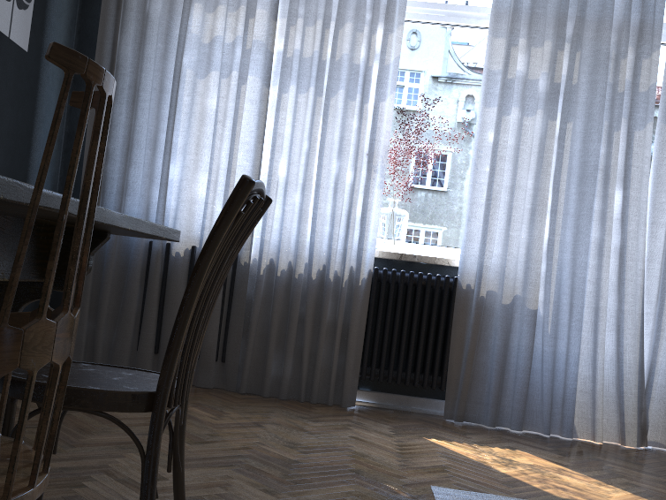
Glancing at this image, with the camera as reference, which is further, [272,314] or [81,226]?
[272,314]

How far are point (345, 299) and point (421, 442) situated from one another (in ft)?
3.18

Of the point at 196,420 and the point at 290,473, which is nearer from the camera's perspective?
the point at 290,473

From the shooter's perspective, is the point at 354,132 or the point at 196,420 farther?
the point at 354,132

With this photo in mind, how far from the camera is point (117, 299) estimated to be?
4.15 meters

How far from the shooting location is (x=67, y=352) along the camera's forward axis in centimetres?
87

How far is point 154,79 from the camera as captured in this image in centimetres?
414

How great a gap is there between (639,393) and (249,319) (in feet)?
6.55

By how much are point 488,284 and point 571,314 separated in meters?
0.44

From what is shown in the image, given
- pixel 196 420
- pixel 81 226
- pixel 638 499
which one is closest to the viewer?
pixel 81 226

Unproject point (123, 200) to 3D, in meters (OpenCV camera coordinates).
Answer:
(-1.12, -0.26, 4.14)

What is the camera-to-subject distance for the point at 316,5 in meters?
4.13

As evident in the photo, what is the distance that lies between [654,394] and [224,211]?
3247 mm

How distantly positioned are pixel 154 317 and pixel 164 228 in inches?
93.5

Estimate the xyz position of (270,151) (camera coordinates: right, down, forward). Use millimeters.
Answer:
(-325, -509, 4081)

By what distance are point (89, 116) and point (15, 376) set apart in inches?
118

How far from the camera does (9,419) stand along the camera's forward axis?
55.0 inches

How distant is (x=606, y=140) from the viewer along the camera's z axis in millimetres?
4050

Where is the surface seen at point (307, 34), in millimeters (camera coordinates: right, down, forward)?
(-133, -1107, 4101)

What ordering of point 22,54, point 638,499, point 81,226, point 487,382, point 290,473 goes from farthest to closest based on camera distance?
point 487,382 → point 22,54 → point 638,499 → point 290,473 → point 81,226

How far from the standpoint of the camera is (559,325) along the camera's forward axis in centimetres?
403

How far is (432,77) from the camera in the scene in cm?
451

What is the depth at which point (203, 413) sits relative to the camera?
3365 millimetres
